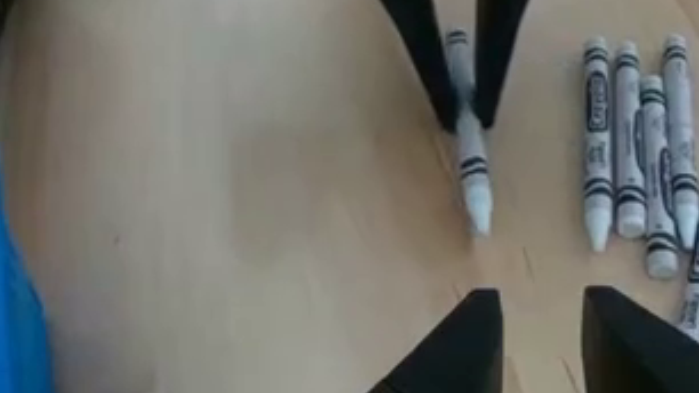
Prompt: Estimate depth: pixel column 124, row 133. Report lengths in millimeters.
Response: 263 mm.

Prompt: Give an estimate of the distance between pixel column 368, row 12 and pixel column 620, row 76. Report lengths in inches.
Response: 4.0 in.

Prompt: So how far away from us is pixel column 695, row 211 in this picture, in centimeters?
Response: 21.0 cm.

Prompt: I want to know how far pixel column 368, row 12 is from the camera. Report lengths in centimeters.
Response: 29.1 cm.

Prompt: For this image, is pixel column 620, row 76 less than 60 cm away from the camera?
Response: Yes.

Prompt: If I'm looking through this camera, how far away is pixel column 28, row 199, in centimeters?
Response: 24.9 cm.

